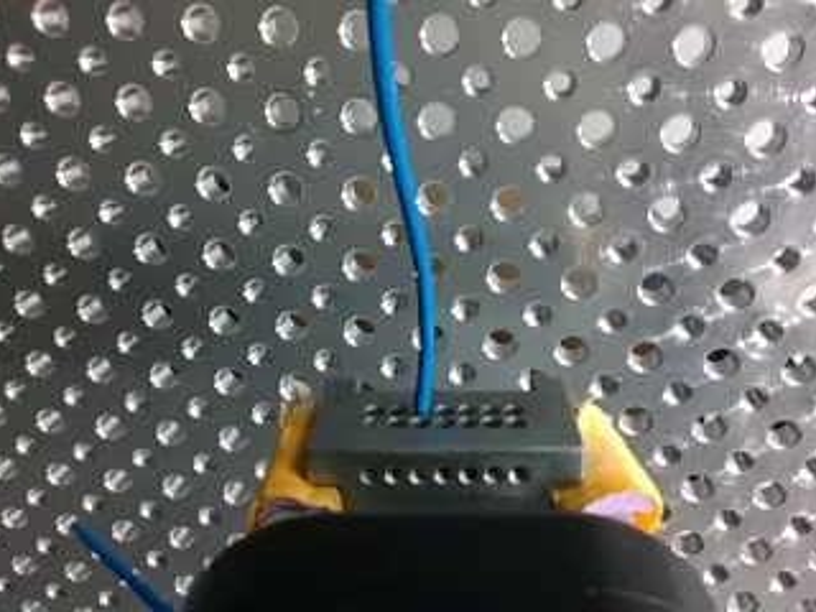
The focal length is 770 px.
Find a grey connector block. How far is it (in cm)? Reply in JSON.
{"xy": [478, 457], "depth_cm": 11.5}
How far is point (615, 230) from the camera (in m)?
0.200
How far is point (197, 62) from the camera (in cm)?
19.7
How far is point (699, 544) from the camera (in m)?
0.235
